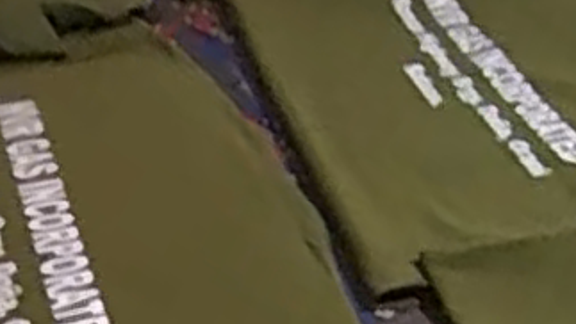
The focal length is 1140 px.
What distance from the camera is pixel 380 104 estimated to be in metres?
0.960

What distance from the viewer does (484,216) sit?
77.5 centimetres

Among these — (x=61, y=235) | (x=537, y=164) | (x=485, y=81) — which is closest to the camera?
(x=61, y=235)

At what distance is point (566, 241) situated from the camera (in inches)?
29.22

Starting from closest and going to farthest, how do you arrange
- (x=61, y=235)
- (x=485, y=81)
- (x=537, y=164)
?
1. (x=61, y=235)
2. (x=537, y=164)
3. (x=485, y=81)

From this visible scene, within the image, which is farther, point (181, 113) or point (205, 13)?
point (205, 13)

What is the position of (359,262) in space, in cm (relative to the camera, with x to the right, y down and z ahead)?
(4.7, 6.7, 75.8)

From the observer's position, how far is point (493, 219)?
0.767 m

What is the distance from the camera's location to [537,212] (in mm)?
770

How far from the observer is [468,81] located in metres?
0.917

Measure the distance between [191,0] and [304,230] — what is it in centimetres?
33.8

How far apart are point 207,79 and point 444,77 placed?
19.7 cm

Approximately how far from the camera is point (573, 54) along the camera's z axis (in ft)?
3.387

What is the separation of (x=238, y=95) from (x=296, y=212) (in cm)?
18.5

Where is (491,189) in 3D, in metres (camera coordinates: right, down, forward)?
(0.146, 0.020, 0.813)

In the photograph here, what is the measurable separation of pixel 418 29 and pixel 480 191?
0.242m

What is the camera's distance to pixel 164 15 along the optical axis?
1027 millimetres

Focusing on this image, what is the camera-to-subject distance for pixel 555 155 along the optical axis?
83.6 centimetres

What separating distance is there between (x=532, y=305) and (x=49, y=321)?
0.295m

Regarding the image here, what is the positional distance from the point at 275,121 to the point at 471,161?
154mm

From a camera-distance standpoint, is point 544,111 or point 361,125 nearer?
point 544,111

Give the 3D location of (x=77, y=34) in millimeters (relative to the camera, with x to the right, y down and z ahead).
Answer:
(-168, -102, 915)

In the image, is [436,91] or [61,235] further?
[436,91]
